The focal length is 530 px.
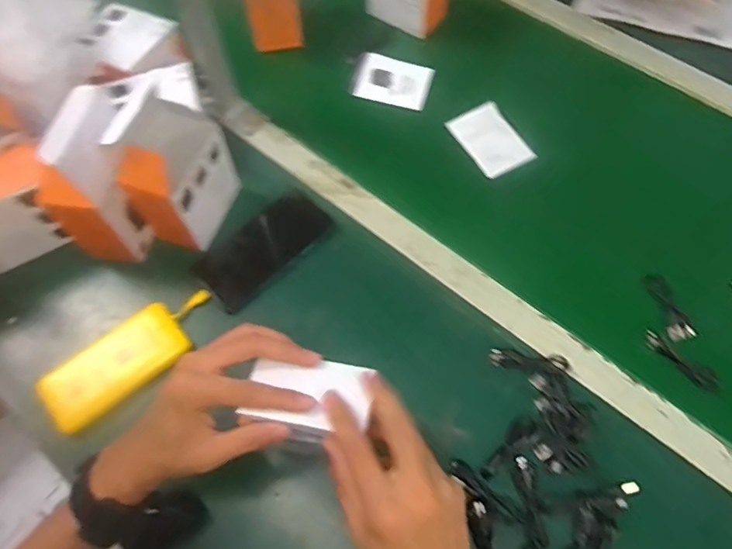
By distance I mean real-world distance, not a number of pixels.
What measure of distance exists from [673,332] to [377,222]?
335 millimetres

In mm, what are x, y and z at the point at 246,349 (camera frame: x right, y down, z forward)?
(-93, 58, 409)

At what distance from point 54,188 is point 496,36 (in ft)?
1.987

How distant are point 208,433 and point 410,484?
0.148m

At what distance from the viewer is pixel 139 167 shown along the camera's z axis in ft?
1.631

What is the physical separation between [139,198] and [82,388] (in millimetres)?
194

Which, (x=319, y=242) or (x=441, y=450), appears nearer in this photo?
(x=441, y=450)

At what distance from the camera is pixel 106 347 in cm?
53.6

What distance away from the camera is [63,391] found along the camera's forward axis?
0.513 metres

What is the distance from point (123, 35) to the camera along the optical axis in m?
0.647

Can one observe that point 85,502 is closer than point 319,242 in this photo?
Yes

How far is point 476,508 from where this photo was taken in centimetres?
46.7

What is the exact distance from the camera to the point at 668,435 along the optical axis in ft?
1.649

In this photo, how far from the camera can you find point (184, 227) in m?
0.547

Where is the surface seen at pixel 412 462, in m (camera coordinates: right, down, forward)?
(0.032, 0.129, 0.361)

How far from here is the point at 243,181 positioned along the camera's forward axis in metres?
0.610

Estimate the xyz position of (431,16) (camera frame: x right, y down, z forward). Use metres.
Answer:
(0.090, -0.355, 0.725)

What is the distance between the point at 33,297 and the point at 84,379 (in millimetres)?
122

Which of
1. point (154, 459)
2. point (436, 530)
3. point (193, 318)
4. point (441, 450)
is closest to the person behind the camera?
point (436, 530)

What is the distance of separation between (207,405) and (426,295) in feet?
0.879

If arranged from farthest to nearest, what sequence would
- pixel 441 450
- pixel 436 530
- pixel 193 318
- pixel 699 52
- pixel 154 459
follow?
pixel 699 52
pixel 193 318
pixel 441 450
pixel 154 459
pixel 436 530

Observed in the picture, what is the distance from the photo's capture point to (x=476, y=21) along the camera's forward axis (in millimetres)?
750

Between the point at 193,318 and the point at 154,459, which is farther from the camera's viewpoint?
the point at 193,318
